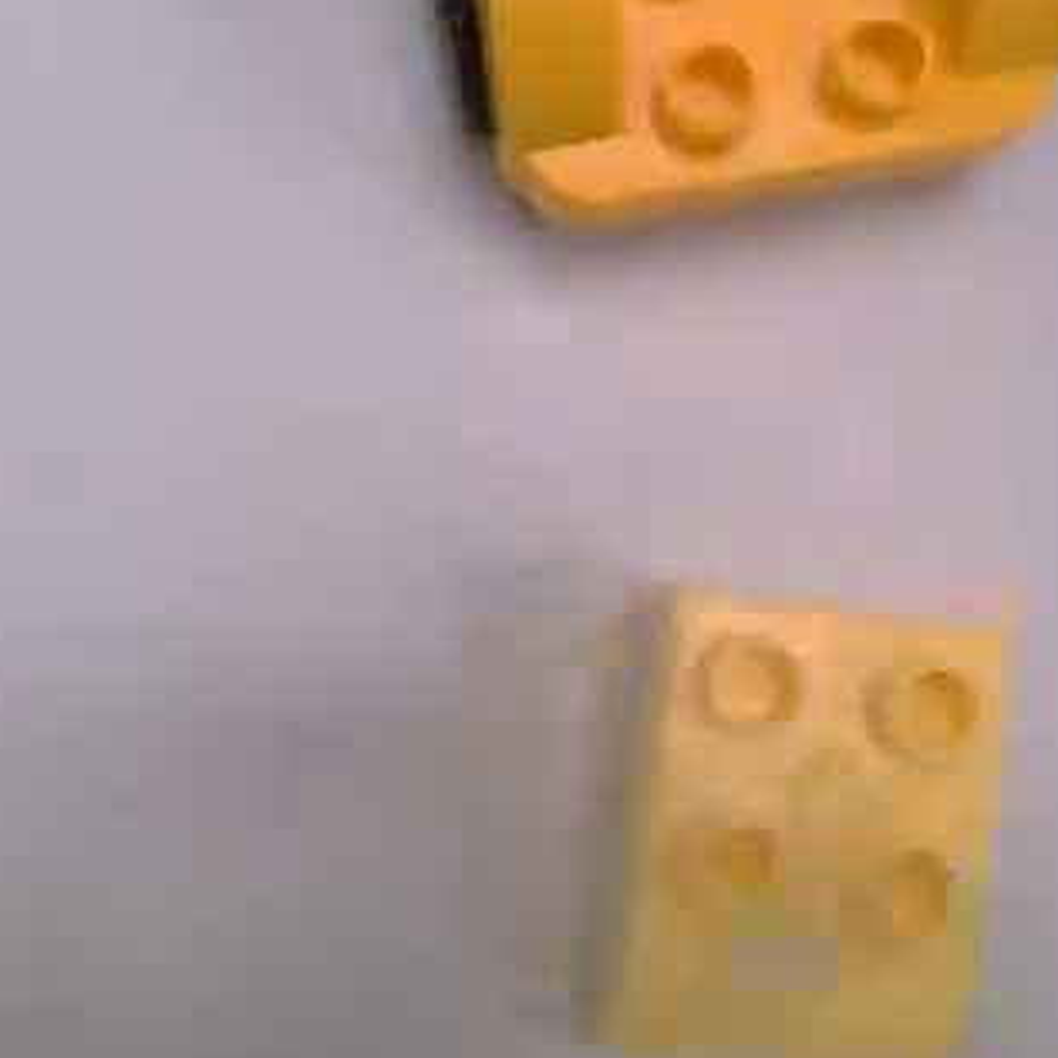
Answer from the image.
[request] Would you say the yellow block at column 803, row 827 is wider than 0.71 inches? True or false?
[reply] true
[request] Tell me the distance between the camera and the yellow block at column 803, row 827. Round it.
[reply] roughly 5 inches
